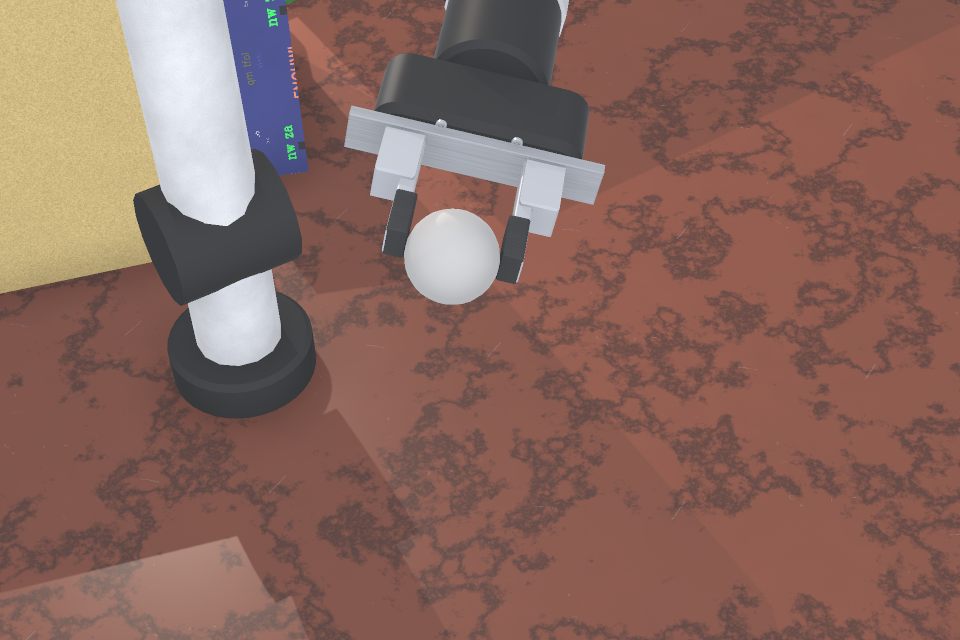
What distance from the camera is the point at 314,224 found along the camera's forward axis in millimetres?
1217

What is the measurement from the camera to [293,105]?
1.209 m

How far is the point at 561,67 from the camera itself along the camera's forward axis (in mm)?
1347

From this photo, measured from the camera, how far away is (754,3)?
4.609ft

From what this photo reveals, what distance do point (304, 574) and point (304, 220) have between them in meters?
0.332

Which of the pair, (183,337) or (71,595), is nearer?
(71,595)

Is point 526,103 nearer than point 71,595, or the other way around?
point 526,103

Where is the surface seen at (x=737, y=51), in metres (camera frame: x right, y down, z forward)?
(0.224, -0.233, 1.357)

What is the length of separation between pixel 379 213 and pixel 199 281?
0.266m

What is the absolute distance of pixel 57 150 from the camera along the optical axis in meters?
1.096

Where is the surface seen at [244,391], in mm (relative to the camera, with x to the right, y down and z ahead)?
(-160, 48, 1058)

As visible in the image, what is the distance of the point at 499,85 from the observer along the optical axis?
69.9 centimetres

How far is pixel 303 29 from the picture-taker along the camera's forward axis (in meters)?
1.393

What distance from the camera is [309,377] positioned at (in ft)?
3.599

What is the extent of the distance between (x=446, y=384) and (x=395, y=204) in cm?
46.0

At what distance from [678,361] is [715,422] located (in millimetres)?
60

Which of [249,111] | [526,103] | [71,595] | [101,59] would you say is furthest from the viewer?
[249,111]

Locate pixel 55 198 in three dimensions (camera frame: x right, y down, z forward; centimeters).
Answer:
(-30.5, -8.7, 112.5)

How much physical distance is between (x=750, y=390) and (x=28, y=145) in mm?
531

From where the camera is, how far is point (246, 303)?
103.1 cm

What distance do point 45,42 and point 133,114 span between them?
0.085 metres

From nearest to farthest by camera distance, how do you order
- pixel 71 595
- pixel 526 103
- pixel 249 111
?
pixel 526 103, pixel 71 595, pixel 249 111
